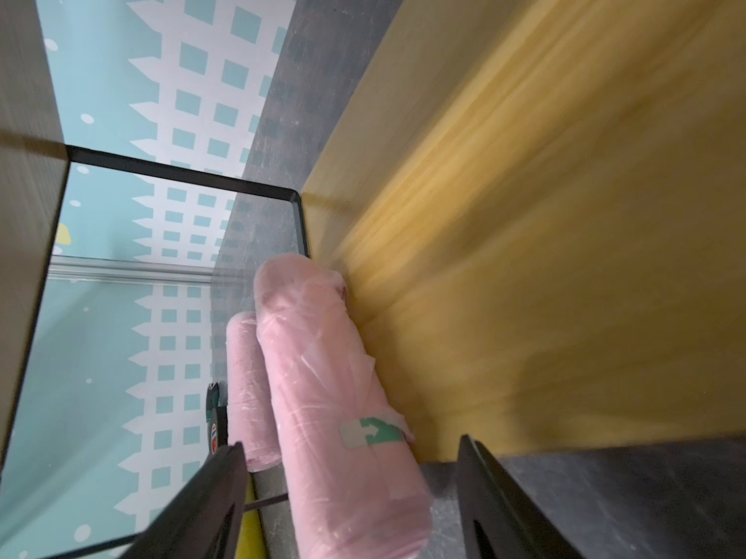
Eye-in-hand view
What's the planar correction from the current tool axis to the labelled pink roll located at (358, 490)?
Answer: To line the gripper up with the labelled pink roll located at (358, 490) in its own frame, it should move 0.1 inches to the right and 1.0 inches down.
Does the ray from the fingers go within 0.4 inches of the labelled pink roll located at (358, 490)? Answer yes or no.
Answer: No.
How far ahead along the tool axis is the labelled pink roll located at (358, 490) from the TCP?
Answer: The axial distance from the jaws to the labelled pink roll located at (358, 490) is 0.4 inches.
